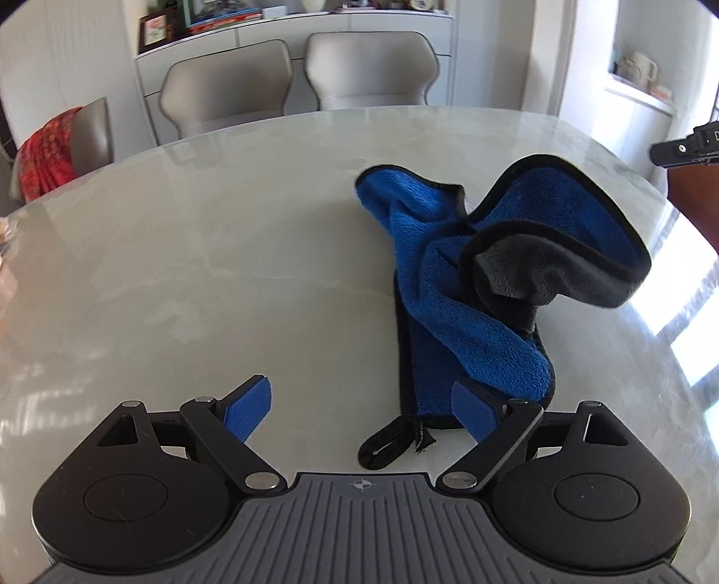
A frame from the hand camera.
The picture puts the marble table @ (224, 251) at a depth of 303 millimeters.
Relative to the camera, the surface at (630, 341) sits at a depth of 223 millimeters.
The depth at the surface at (318, 303) is 257 millimeters.
The surface at (298, 314) is at a depth of 251 millimeters.
The blue towel @ (467, 287) is at a depth of 199 millimeters.
